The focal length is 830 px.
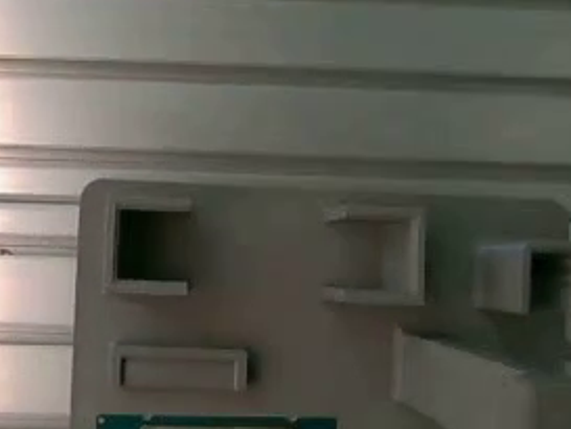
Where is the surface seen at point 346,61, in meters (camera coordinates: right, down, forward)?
(0.026, -0.069, 0.381)

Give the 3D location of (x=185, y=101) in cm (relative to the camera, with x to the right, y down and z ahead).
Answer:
(-4.5, -5.1, 36.9)

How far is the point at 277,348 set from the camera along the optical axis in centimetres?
36.6

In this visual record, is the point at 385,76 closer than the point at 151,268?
No

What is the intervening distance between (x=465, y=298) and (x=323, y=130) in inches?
3.83

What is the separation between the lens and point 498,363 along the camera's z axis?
0.27 metres

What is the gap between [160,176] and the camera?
0.37m

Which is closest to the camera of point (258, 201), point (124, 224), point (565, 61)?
point (124, 224)

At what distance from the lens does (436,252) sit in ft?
1.24

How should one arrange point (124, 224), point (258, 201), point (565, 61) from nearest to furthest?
point (124, 224), point (258, 201), point (565, 61)

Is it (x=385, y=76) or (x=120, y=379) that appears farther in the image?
(x=385, y=76)

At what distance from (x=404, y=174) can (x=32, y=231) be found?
0.17 meters

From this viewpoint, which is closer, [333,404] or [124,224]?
[124,224]

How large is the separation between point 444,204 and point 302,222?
2.52 inches

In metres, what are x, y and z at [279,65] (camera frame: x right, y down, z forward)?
(-0.004, -0.067, 0.376)

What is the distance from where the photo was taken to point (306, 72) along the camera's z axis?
0.38m

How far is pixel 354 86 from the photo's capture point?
38.2cm

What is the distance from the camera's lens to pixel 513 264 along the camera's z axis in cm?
35.1

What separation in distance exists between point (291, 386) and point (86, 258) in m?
0.11

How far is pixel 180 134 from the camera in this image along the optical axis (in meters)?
0.37

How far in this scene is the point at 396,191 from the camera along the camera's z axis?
383 mm

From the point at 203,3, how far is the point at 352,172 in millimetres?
101

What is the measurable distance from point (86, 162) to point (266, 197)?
0.08 metres
